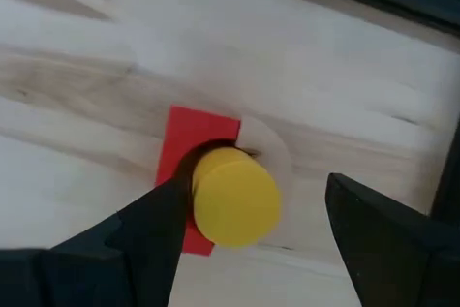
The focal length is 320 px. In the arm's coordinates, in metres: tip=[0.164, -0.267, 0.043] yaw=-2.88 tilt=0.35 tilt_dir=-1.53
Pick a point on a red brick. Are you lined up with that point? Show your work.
Red brick: pixel (191, 153)
Going straight down, the gripper lands at: (258, 187)
Error right in the image: about -0.023 m
Error up in the image: about 0.009 m
Image right, in the arm's axes = (cos(yaw), sin(yaw)) = (cos(-2.88), sin(-2.88)) = (-0.966, -0.259)
Image up, in the arm's axes = (-sin(yaw), cos(yaw)) = (0.259, -0.966)
Move = error right * image right + error up * image up = -0.023 * (-0.966, -0.259) + 0.009 * (0.259, -0.966) = (0.025, -0.003) m
New position = tip + move = (0.164, -0.267) + (0.025, -0.003) = (0.189, -0.270) m
Distance to move = sqrt(0.025^2 + (-0.003)^2) = 0.025 m
Lined up (within 0.02 m)? 0.025 >= 0.02, so no
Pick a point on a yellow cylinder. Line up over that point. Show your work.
Yellow cylinder: pixel (234, 197)
Going straight down, the gripper lands at: (258, 187)
Error right in the image: about -0.009 m
Error up in the image: about -0.002 m
Image right, in the arm's axes = (cos(yaw), sin(yaw)) = (cos(-2.88), sin(-2.88)) = (-0.966, -0.259)
Image up, in the arm's axes = (-sin(yaw), cos(yaw)) = (0.259, -0.966)
Move = error right * image right + error up * image up = -0.009 * (-0.966, -0.259) + (-0.002) * (0.259, -0.966) = (0.008, 0.004) m
New position = tip + move = (0.164, -0.267) + (0.008, 0.004) = (0.172, -0.263) m
Distance to move = sqrt(0.008^2 + 0.004^2) = 0.009 m
Lined up already (within 0.02 m)? 0.009 < 0.02, so yes
